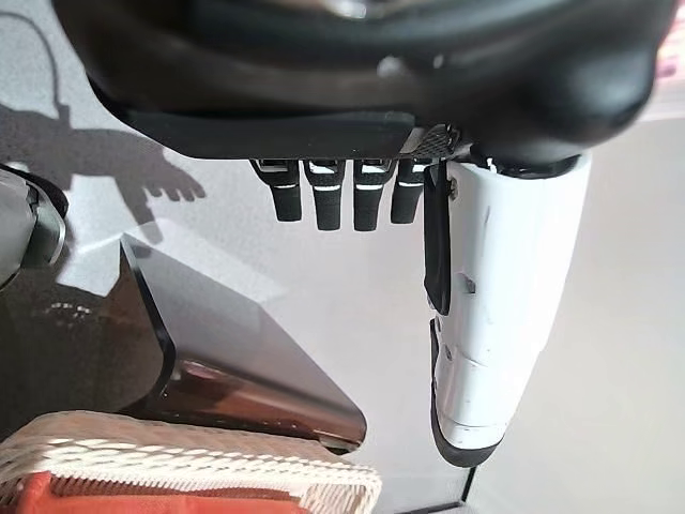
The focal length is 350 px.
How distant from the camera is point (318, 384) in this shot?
1.423 feet

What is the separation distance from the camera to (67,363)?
0.503 m

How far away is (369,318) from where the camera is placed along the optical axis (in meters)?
0.922

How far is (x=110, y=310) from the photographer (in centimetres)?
53.0

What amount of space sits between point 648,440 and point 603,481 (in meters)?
0.207

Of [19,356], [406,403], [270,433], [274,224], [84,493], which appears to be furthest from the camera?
[406,403]

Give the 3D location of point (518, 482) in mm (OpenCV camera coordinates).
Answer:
(650, 902, 1341)

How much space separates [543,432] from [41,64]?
1.717 meters

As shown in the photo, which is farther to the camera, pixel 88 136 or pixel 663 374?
pixel 663 374

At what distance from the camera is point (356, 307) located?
0.884m

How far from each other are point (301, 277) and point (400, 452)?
752 millimetres

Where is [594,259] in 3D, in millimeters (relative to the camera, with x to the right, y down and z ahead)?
(943, 37, 1343)

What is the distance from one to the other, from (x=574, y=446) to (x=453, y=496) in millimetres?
523

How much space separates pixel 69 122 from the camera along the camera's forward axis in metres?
0.463

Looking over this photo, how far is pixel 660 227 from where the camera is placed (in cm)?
121.8

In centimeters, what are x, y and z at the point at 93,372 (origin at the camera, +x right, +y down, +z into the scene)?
(-39.0, 18.5, 52.6)

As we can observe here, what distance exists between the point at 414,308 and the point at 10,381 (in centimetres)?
86.9

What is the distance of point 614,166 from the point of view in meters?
1.361

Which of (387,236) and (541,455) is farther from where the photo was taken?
(541,455)

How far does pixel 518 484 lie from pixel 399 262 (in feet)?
3.550

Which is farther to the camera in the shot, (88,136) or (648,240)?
(648,240)

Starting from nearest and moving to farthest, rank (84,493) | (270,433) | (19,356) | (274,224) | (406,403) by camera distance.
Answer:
(84,493), (270,433), (19,356), (274,224), (406,403)

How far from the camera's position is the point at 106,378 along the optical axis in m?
0.538
